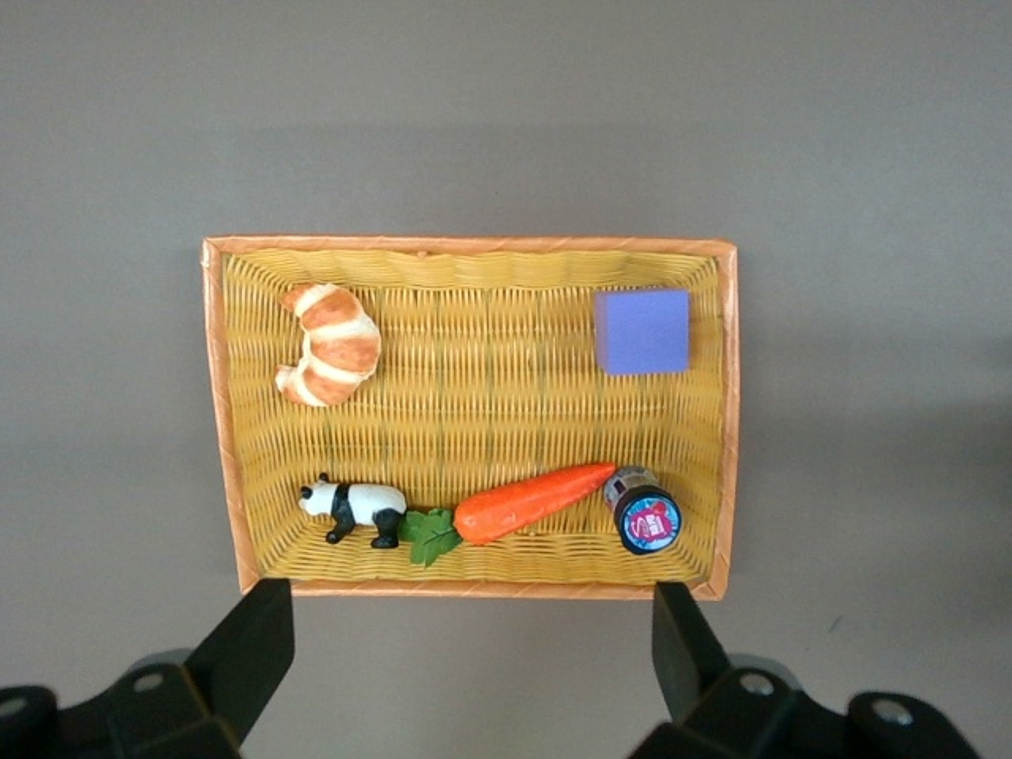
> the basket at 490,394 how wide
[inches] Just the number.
10.9
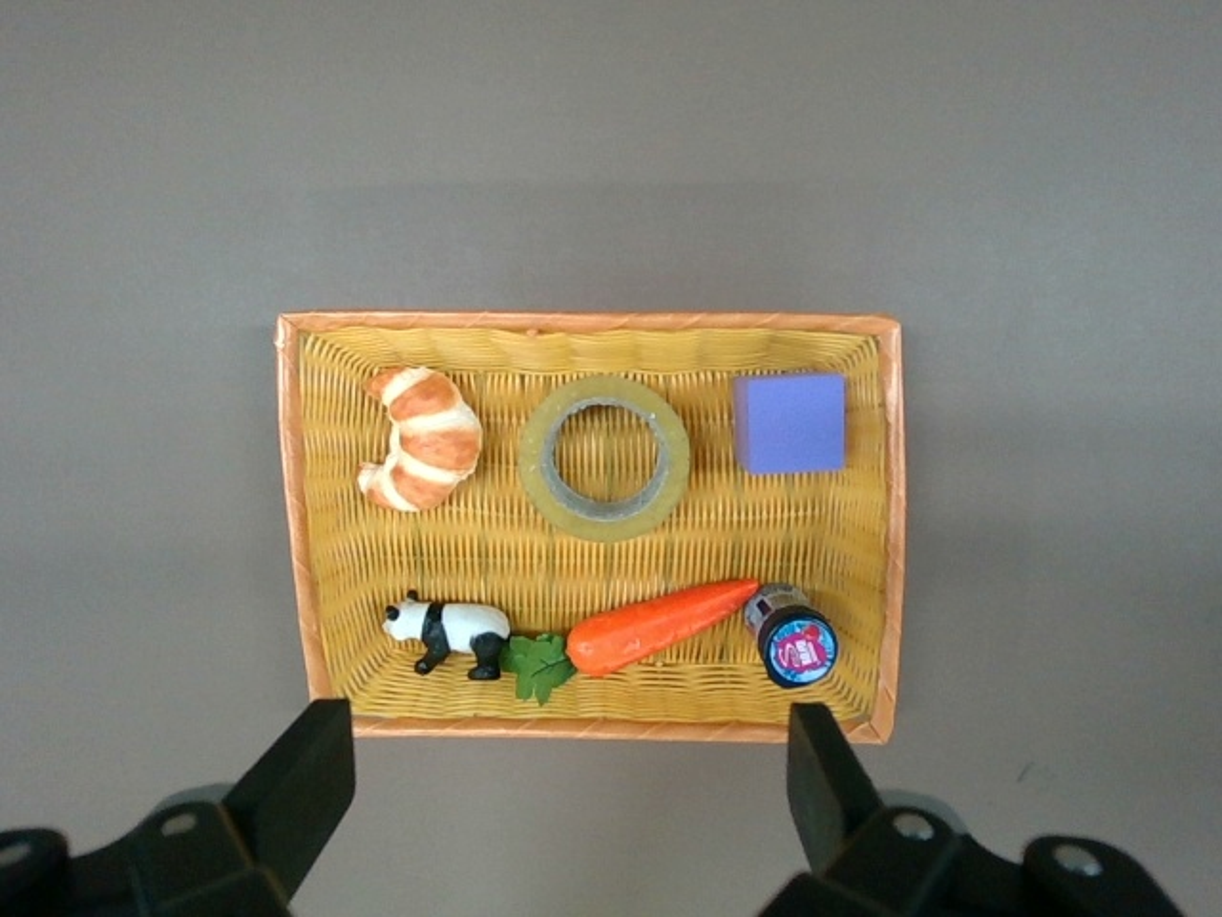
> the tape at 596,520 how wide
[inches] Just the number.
4.3
